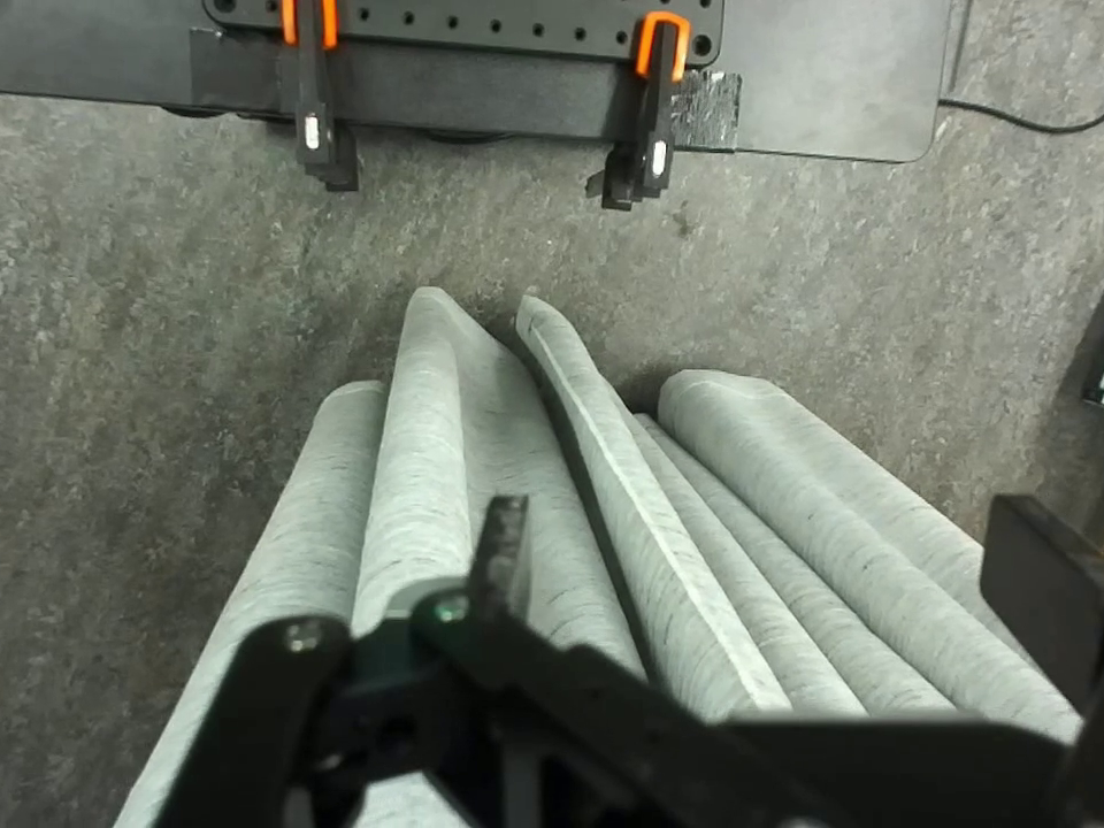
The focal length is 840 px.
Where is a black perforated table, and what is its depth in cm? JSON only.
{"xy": [485, 85], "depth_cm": 51.2}
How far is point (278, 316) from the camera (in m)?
1.308
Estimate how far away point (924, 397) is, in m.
1.454
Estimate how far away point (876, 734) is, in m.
0.094
